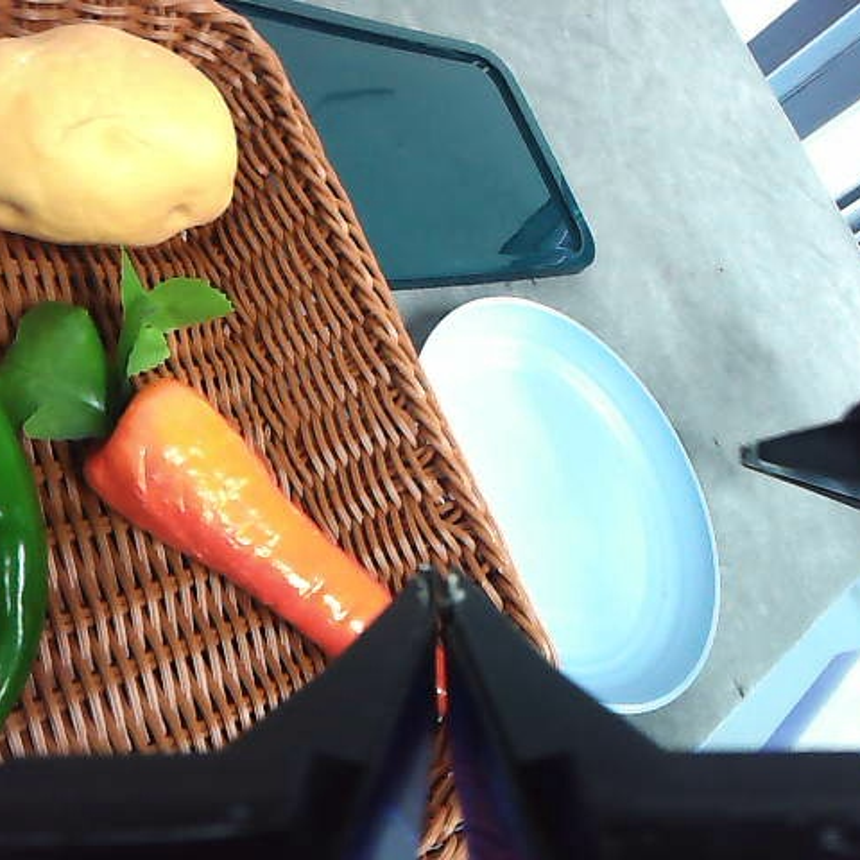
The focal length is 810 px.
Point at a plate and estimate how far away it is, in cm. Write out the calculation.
Position in the image: (572, 502)
Edge pixels: (503, 298), (684, 692)
Size in the image = sqrt((684 - 503)^2 + (692 - 298)^2) = 434 px
Real size: about 20.2 cm
Distance from the camera = focal length * real size / size in the image = 810 * 20.2 / 434 = 37.7 cm
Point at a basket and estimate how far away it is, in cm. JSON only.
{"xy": [303, 361], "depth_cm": 29.3}
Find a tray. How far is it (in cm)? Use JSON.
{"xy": [407, 151], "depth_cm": 44.0}
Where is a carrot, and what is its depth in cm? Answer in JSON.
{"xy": [239, 522], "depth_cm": 23.2}
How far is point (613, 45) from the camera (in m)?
0.690
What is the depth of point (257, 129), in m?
0.304
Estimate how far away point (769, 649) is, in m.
0.461
